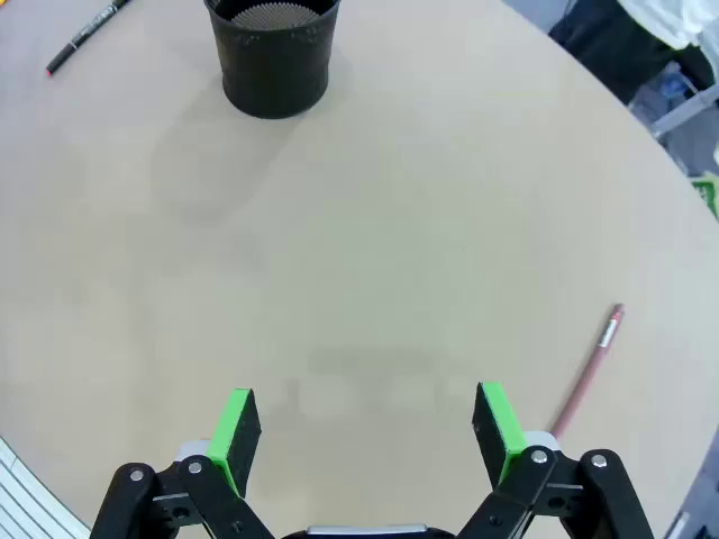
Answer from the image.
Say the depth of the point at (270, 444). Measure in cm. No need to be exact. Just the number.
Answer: 25
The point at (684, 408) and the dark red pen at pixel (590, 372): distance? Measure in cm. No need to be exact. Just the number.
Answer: 16
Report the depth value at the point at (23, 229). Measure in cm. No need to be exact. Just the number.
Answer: 24
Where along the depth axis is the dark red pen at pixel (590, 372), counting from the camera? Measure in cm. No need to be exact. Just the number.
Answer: 29
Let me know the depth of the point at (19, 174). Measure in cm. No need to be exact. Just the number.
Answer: 24
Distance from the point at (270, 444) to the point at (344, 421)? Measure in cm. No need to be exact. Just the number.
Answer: 5
